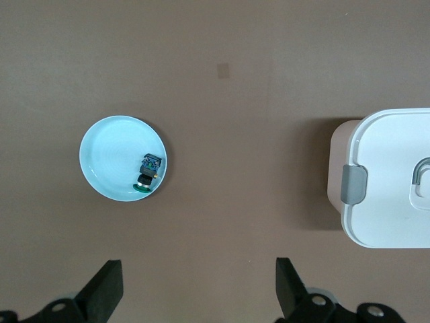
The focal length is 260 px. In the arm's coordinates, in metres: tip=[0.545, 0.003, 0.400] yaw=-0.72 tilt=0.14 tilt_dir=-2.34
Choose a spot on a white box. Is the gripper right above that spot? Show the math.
White box: at (393, 181)
Spot straight below the gripper: (213, 151)
Offset right in the picture ≈ 0.291 m
Offset up in the picture ≈ -0.027 m
Picture right, in the arm's axes = (cos(yaw), sin(yaw)) = (cos(-0.72), sin(-0.72)) = (0.752, -0.659)
Picture up, in the arm's axes = (-sin(yaw), cos(yaw)) = (0.659, 0.752)
Move = offset right · picture right + offset up · picture up = 0.291 · (0.752, -0.659) + (-0.027) · (0.659, 0.752) = (0.201, -0.212) m
Target = tip + move = (0.545, 0.003) + (0.201, -0.212) = (0.746, -0.209) m
Length of the move = √(0.201² + (-0.212)²) = 0.292 m
Lined up (within 0.02 m)? 0.292 ≥ 0.02, so no
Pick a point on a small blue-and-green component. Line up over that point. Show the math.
Small blue-and-green component: at (147, 172)
Spot straight below the gripper: (213, 151)
Offset right in the picture ≈ -0.136 m
Offset up in the picture ≈ -0.037 m
Picture right, in the arm's axes = (cos(yaw), sin(yaw)) = (cos(-0.72), sin(-0.72)) = (0.752, -0.659)
Picture up, in the arm's axes = (-sin(yaw), cos(yaw)) = (0.659, 0.752)
Move = offset right · picture right + offset up · picture up = -0.136 · (0.752, -0.659) + (-0.037) · (0.659, 0.752) = (-0.127, 0.062) m
Target = tip + move = (0.545, 0.003) + (-0.127, 0.062) = (0.418, 0.065) m
Length of the move = √((-0.127)² + 0.062²) = 0.141 m
Lined up before moving (within 0.02 m)? 0.141 ≥ 0.02, so no
